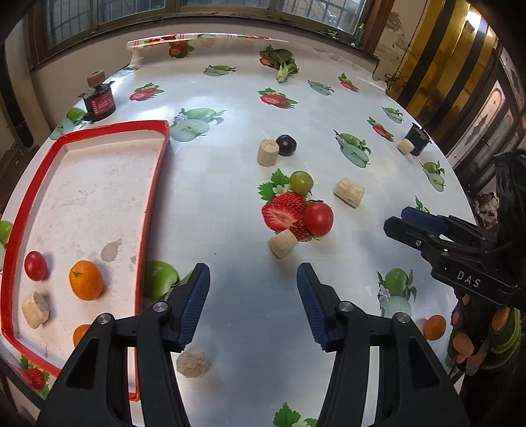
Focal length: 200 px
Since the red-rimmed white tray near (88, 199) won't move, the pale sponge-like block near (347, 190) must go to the left in the image to meet it.
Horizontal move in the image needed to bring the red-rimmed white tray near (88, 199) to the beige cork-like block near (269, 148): right.
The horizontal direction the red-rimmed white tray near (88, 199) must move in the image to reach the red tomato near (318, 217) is right.
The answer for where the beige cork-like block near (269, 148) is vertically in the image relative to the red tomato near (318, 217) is up.
